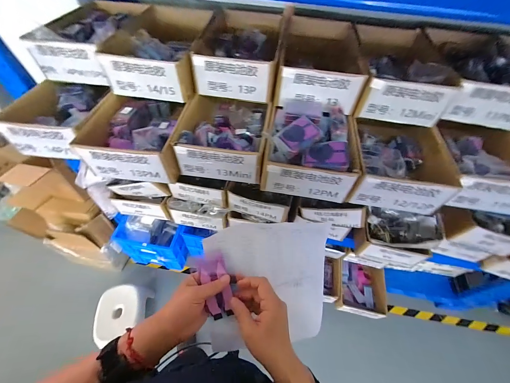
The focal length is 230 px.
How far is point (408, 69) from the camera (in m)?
0.576
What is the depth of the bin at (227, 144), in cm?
66.9
